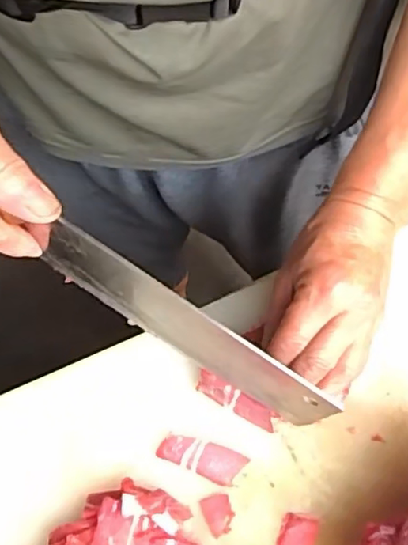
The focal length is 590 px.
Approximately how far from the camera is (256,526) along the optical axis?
37.1 centimetres

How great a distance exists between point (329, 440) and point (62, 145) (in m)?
0.278

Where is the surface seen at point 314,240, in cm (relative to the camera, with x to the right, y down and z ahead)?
(6.9, -2.0, 36.4)

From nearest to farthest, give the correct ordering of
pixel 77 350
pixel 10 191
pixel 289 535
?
1. pixel 10 191
2. pixel 289 535
3. pixel 77 350

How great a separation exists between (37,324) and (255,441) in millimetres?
1122

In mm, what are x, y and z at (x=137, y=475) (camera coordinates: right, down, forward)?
(-40, 128, 389)

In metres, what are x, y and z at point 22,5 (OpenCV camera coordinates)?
(-0.089, -0.133, 0.311)

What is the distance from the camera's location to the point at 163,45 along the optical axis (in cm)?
31.7

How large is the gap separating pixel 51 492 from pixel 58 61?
10.19 inches

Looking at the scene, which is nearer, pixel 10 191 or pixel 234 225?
pixel 10 191

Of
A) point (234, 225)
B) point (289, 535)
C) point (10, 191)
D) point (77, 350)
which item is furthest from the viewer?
point (77, 350)

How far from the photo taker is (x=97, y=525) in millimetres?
359

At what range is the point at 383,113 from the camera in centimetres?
36.0

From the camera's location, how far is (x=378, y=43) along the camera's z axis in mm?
393

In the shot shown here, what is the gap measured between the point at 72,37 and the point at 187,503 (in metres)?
0.278

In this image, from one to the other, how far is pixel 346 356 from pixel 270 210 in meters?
0.253

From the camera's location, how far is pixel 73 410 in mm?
409

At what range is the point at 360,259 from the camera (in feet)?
1.165

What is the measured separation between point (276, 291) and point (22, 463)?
0.195m

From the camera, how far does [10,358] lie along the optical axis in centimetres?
138.5

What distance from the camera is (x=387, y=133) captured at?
357mm

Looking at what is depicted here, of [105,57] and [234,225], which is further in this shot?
[234,225]

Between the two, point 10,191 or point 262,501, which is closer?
point 10,191
